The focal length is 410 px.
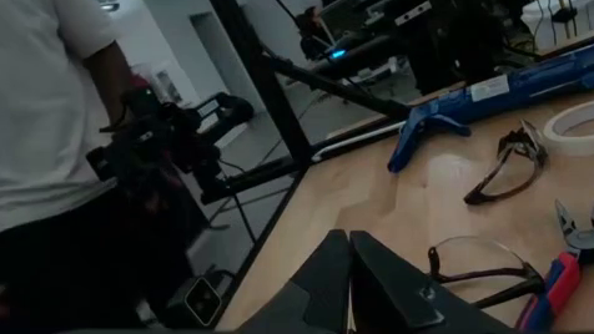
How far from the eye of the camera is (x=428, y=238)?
41.6cm

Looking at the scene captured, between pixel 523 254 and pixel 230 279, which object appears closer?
pixel 523 254

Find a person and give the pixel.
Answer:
[10, 111]

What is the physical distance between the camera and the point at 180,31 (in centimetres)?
507.4

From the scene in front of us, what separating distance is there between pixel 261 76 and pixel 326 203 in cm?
30.3

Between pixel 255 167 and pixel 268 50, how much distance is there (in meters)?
0.332

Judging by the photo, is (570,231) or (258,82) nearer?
(570,231)

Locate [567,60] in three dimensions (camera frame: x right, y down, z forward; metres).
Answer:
(0.372, -0.147, 0.543)

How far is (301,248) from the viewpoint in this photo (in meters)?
0.536

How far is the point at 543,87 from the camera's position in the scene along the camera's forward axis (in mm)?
558

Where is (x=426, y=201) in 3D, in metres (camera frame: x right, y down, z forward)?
(0.156, 0.042, 0.485)

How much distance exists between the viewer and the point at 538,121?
523 millimetres

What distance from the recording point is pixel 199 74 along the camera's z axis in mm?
5139

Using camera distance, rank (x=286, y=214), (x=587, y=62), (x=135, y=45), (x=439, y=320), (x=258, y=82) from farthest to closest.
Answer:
(x=135, y=45) → (x=258, y=82) → (x=286, y=214) → (x=587, y=62) → (x=439, y=320)

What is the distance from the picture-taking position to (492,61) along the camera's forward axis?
2.171 feet

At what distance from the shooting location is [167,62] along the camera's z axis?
4.945 m

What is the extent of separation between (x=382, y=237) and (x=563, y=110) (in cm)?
30.0
